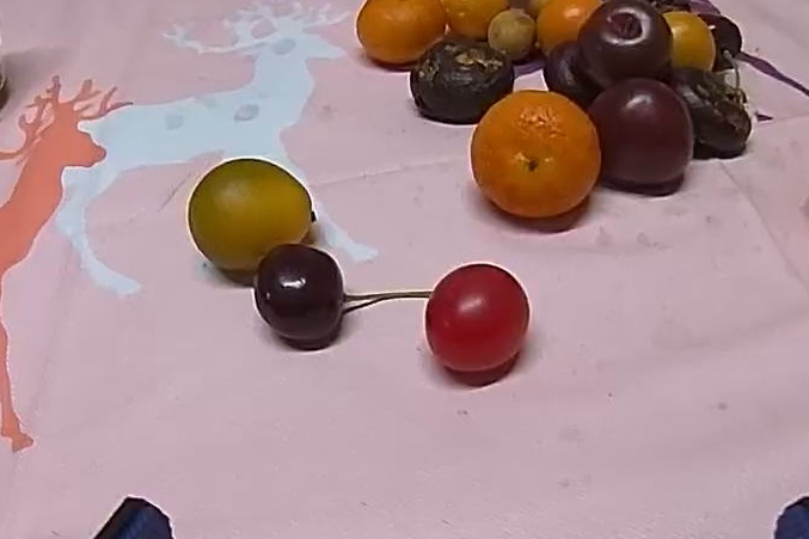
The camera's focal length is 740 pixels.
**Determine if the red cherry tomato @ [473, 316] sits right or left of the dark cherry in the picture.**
Right

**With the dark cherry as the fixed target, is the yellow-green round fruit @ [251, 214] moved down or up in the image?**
Down

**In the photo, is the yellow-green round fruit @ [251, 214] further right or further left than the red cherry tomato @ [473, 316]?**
Left

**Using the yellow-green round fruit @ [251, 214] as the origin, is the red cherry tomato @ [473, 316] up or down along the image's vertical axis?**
Down

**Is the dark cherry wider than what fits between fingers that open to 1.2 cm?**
Yes

